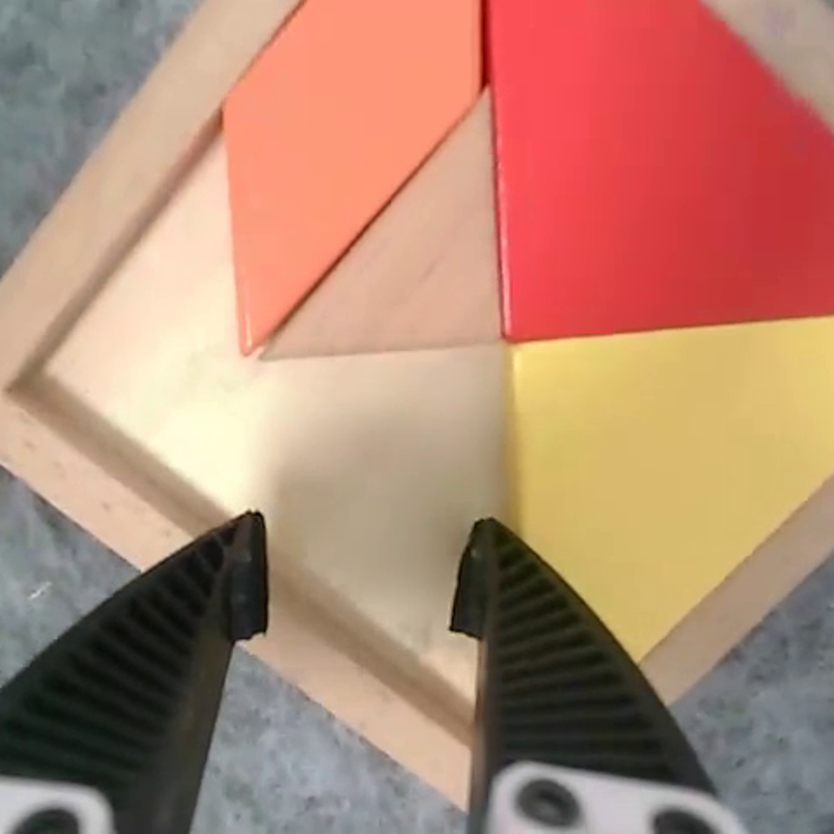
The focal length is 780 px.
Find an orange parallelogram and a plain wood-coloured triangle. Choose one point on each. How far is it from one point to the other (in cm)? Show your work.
Orange parallelogram: at (353, 141), depth ~ 11.5 cm
Plain wood-coloured triangle: at (423, 277), depth ~ 11.9 cm
Offset across the image ~ 2.2 cm
Depth offset = 11.9 - 11.5 = 0.4 cm
Total distance = sqrt(offset across the image**2 + depth offset**2) = sqrt(2.2**2 + 0.4**2) = 2.2 cm
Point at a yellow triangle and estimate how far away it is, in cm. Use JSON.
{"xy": [673, 452], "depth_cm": 12.2}
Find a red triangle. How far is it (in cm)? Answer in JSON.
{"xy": [655, 158], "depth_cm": 11.5}
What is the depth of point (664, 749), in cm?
8.1
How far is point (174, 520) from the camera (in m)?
0.126
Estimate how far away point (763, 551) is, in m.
0.122
